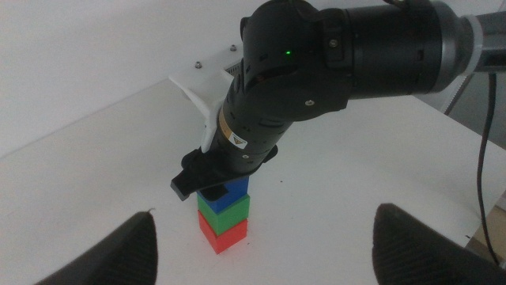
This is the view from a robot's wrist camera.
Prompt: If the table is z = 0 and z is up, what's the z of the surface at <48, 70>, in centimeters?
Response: 11.6

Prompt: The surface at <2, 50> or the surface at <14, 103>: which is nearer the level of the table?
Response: surface at <14, 103>

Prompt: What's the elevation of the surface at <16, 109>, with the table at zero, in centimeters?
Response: 7.1

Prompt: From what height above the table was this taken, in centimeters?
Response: 48.5

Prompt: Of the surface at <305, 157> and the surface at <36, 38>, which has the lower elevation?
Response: surface at <305, 157>

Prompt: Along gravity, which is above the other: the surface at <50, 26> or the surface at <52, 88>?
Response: surface at <50, 26>

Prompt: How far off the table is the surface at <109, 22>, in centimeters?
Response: 15.6

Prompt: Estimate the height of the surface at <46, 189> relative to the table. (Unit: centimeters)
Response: 0.0

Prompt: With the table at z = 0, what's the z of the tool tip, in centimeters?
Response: 37.6

